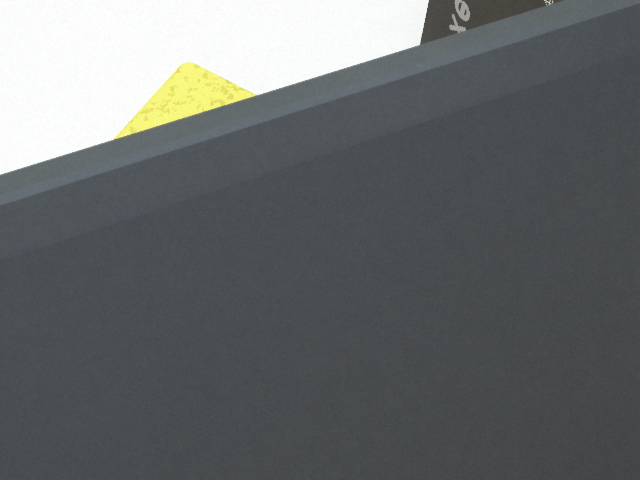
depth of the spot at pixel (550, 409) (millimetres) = 242
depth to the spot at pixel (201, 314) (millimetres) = 202
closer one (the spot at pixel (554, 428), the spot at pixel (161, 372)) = spot at pixel (161, 372)
